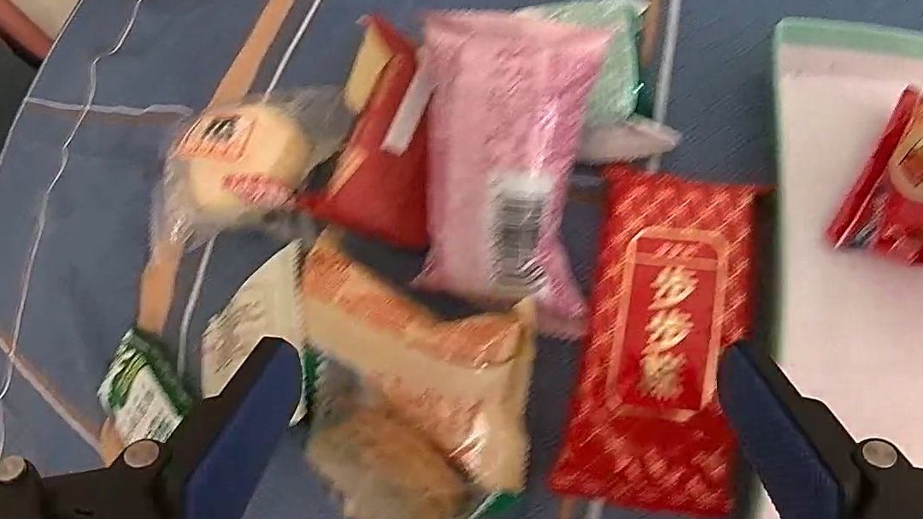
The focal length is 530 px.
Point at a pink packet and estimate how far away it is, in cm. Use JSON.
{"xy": [510, 78], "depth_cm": 15.0}
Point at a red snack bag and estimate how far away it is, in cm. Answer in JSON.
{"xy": [648, 437], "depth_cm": 14.9}
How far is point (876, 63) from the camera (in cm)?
16.7
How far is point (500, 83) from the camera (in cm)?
15.1
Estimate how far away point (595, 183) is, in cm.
19.5
